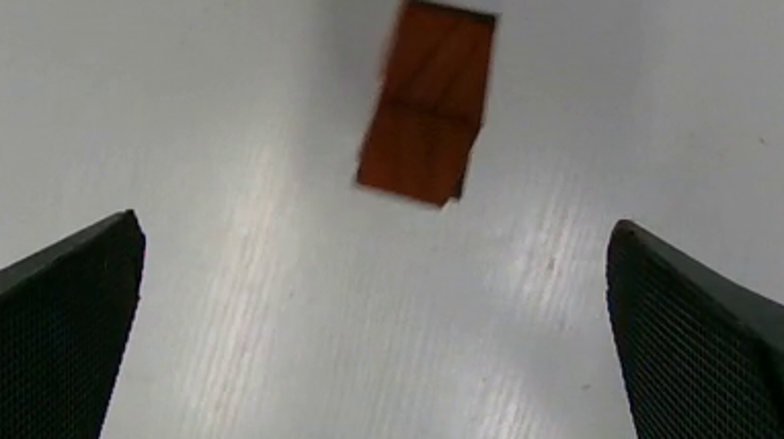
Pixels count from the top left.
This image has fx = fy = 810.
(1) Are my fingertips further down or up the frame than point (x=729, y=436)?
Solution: up
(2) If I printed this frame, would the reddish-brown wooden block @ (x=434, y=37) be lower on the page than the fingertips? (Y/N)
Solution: N
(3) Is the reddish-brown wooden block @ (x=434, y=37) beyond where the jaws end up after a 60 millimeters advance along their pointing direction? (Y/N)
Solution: Y
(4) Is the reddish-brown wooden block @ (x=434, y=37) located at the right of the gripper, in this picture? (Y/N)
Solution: Y
